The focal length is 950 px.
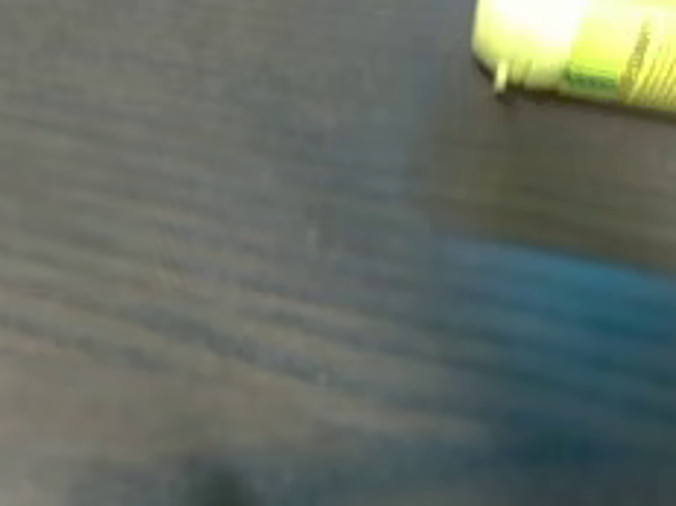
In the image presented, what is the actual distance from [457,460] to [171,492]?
5.4 cm

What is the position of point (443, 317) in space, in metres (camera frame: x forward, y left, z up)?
(0.194, -0.022, -0.013)

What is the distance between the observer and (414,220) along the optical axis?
0.673ft

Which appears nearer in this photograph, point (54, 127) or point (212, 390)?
point (212, 390)

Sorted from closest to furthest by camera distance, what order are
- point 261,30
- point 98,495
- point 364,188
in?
point 98,495
point 364,188
point 261,30

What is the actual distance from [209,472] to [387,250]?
5.9 cm

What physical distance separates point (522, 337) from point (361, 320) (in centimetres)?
3.3

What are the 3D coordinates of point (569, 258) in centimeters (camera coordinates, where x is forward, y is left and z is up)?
(20.0, -4.9, -0.1)

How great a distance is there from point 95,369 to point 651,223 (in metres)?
0.121

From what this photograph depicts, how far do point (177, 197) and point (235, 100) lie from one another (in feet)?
0.092

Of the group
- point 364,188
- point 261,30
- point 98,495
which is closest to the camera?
point 98,495

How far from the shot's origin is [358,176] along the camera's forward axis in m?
0.210

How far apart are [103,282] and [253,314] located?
0.106 ft

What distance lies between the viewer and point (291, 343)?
0.192m

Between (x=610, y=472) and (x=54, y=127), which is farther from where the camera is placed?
(x=54, y=127)

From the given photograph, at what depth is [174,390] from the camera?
18.7 cm

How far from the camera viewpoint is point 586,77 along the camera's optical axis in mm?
195

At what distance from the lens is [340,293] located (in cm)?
19.7

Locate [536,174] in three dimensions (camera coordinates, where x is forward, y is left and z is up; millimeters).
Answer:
(210, -44, 17)

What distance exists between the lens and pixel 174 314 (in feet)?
0.639

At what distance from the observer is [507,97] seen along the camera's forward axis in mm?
220

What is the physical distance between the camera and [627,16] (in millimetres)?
181

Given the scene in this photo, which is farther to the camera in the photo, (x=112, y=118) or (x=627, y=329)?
(x=112, y=118)
